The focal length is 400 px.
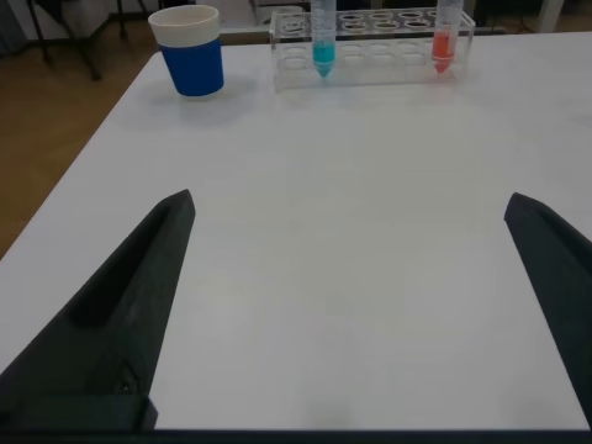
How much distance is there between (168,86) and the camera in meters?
0.526

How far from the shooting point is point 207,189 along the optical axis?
0.368 metres

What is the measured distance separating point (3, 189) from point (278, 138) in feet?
5.438

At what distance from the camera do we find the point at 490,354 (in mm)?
234

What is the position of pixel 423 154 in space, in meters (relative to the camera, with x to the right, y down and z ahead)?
(0.126, -0.066, 0.386)

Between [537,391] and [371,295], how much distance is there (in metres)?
0.110

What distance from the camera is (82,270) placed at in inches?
12.10

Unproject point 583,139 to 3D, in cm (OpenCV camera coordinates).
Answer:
(29.5, -8.4, 38.8)

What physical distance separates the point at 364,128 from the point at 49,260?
31.5 cm

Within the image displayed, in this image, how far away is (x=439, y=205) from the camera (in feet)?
1.088

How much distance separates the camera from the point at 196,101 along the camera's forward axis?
493mm

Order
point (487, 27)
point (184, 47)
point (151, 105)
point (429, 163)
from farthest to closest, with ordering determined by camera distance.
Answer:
point (487, 27)
point (151, 105)
point (184, 47)
point (429, 163)

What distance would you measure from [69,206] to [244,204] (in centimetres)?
15.7

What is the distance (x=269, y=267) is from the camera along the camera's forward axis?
0.970 feet

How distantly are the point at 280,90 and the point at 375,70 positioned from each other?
12.5 centimetres

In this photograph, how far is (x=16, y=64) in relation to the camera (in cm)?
258.3

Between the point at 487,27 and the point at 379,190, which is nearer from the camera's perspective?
the point at 379,190

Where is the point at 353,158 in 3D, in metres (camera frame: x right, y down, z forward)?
(0.057, -0.062, 0.388)

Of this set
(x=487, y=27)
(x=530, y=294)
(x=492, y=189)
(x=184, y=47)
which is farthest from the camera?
(x=487, y=27)

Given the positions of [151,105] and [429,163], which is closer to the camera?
[429,163]

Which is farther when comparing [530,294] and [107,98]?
[107,98]

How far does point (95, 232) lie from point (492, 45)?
23.18 inches

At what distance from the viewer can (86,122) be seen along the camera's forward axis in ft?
6.485
